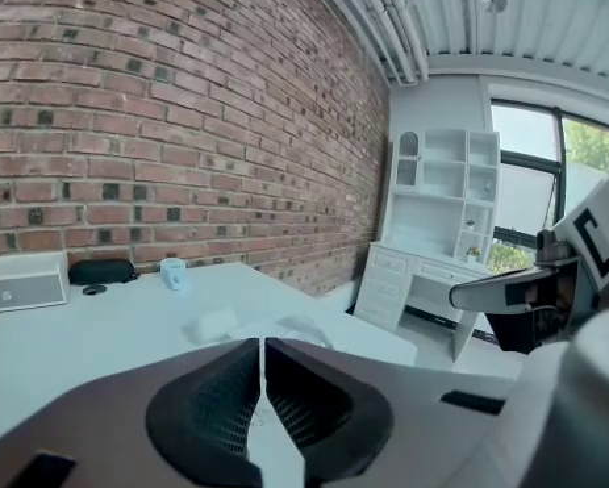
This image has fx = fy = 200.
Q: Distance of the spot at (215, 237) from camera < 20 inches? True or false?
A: False.
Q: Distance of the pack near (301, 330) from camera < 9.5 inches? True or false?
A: False.
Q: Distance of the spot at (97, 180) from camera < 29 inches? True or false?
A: True.
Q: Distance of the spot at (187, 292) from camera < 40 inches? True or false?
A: True.
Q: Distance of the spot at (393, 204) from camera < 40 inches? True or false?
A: False.
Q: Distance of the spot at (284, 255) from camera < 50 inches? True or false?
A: True.
